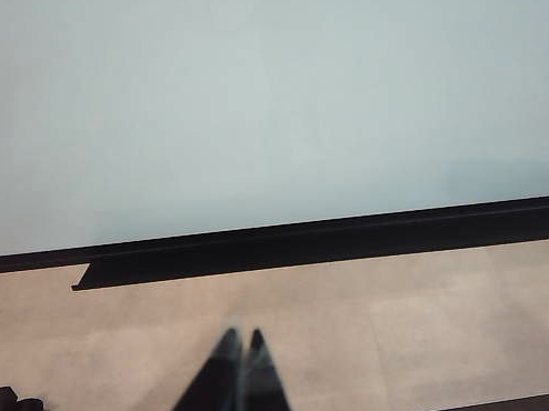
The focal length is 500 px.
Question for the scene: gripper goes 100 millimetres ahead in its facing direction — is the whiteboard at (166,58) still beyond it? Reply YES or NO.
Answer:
YES.
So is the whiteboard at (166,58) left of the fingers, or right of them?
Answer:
left
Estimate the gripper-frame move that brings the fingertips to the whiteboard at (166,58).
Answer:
Left: 71 millimetres, down: 25 millimetres, forward: 240 millimetres.
